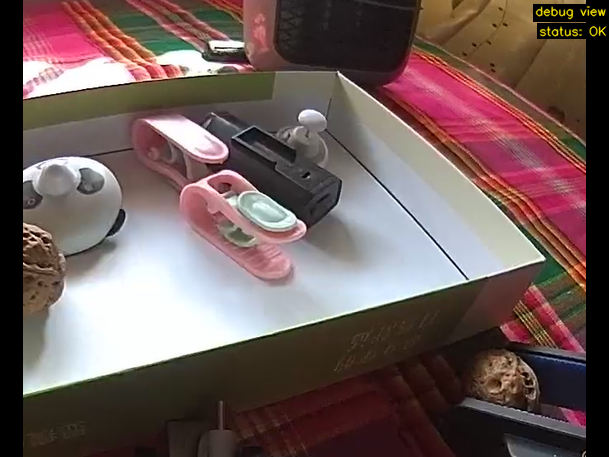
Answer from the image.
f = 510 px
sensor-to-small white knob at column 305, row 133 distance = 23.2 centimeters
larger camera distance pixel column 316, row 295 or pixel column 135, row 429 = pixel column 316, row 295
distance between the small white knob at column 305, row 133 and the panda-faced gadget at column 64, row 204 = 11.2 centimeters
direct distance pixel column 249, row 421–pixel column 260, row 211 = 7.1 centimeters
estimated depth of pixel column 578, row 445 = 10.8 centimeters
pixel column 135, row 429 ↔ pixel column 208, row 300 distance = 6.0 centimeters
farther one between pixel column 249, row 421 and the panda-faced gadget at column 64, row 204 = the panda-faced gadget at column 64, row 204
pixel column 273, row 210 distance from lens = 17.8 centimeters
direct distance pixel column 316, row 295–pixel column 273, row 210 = 3.4 centimeters
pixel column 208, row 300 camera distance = 16.8 centimeters
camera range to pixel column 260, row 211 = 17.5 centimeters
